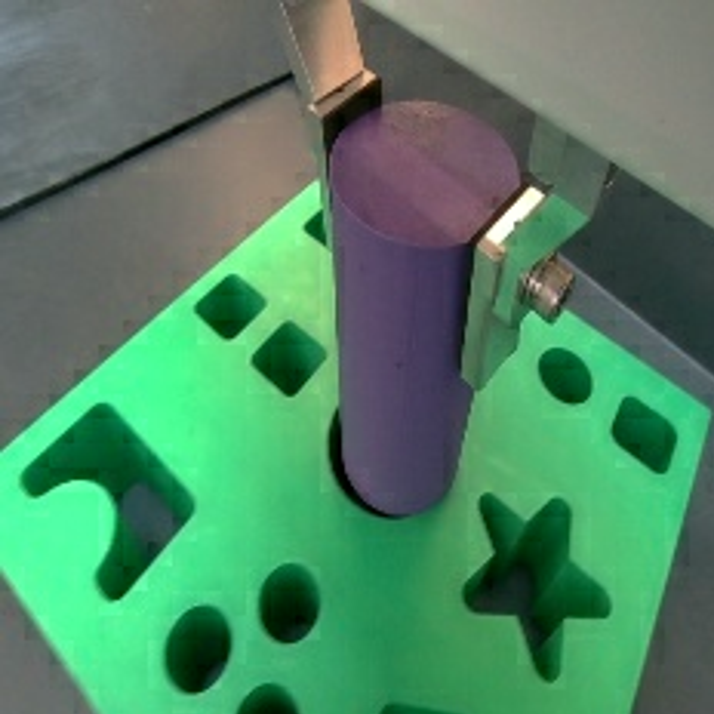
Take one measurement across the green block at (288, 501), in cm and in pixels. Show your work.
Physical size ≈ 25.2 cm
Opposite edges: (28, 428), (656, 605)
Size in pixels = √((656 − 28)² + (605 − 428)²) = 652 px
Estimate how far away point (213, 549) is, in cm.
17.6
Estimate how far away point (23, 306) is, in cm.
28.8
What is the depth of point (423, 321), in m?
0.123
